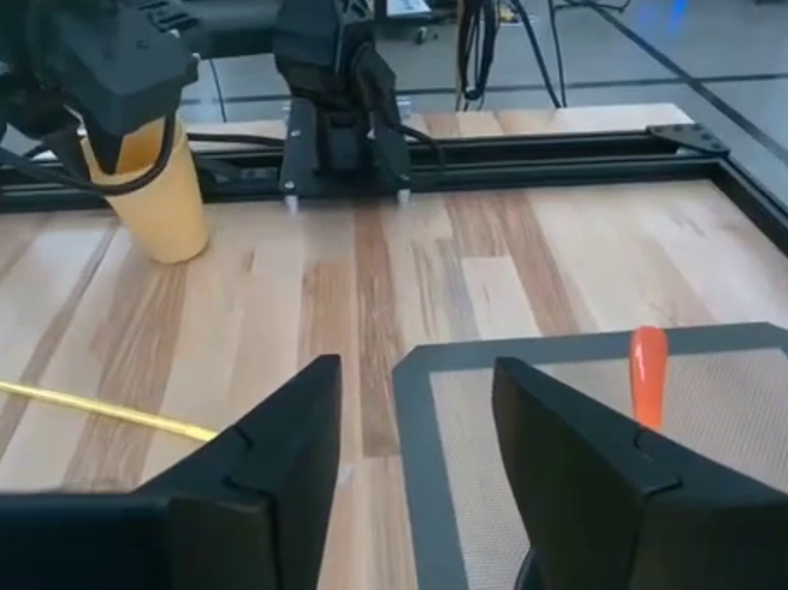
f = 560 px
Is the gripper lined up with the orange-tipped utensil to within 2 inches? no
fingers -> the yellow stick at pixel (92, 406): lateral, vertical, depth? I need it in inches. 7.5 to the left / 5.8 down / 8.5 forward
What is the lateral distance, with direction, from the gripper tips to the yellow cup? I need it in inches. 6.5 to the left
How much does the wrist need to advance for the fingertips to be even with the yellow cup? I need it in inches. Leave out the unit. 12.4
